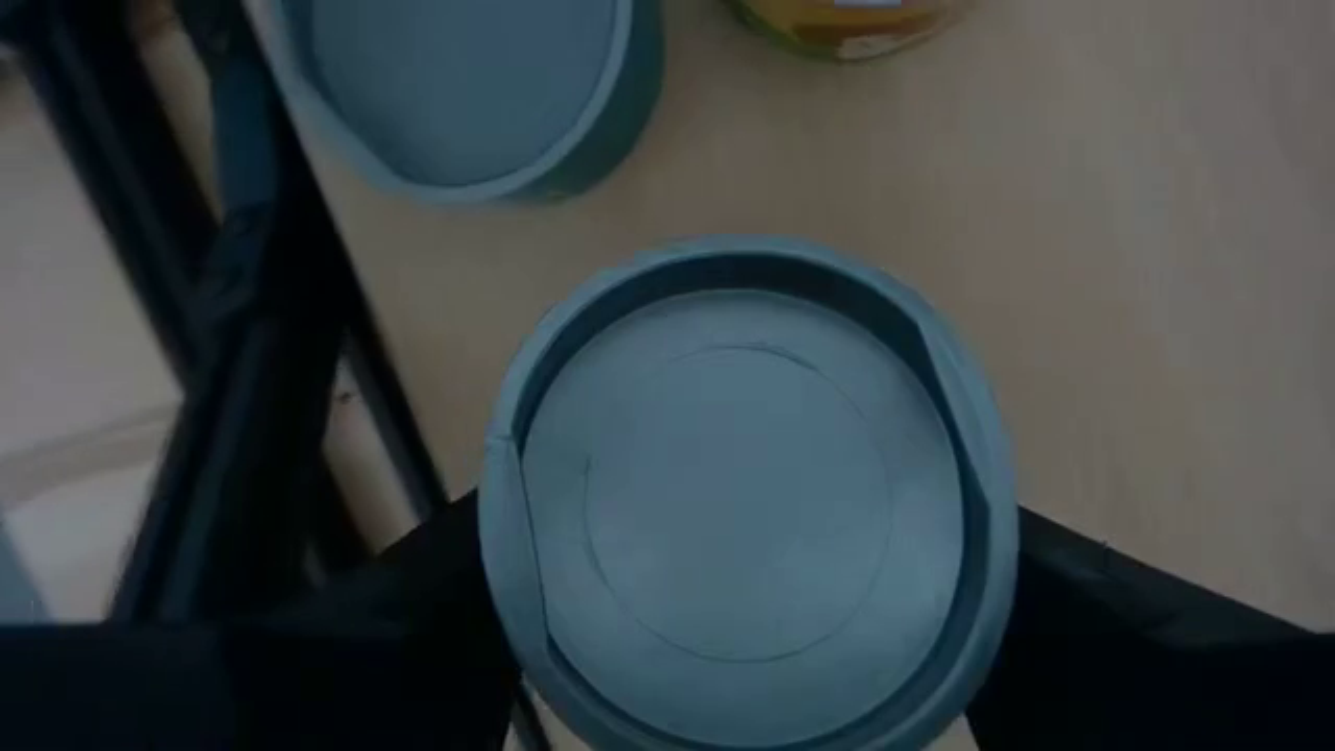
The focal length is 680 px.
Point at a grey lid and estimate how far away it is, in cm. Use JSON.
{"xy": [747, 478], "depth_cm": 7.4}
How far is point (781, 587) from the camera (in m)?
0.072
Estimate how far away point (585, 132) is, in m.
0.124
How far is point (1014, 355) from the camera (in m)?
0.152
